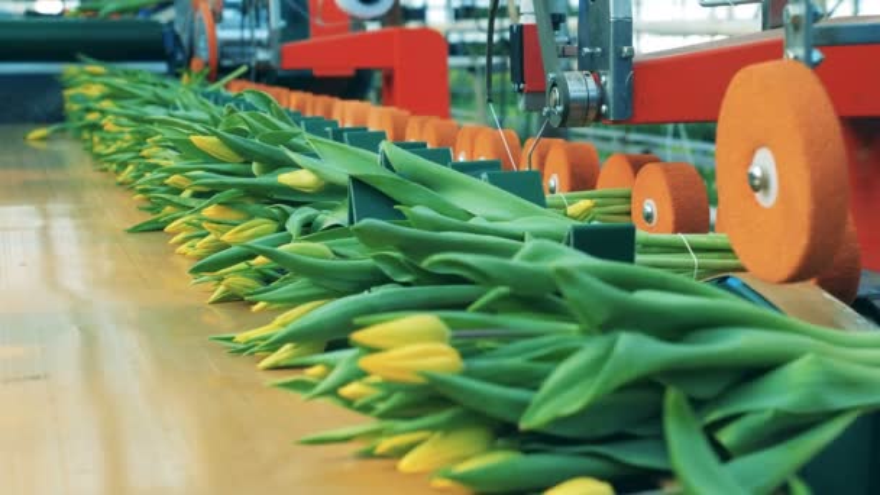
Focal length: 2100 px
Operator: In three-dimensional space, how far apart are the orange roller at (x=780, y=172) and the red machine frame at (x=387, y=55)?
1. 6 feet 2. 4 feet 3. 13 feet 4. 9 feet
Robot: 4.
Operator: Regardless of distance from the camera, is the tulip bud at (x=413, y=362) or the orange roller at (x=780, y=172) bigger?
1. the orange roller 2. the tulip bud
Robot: 1.
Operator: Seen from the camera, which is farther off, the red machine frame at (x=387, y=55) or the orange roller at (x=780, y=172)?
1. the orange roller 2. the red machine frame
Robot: 2.
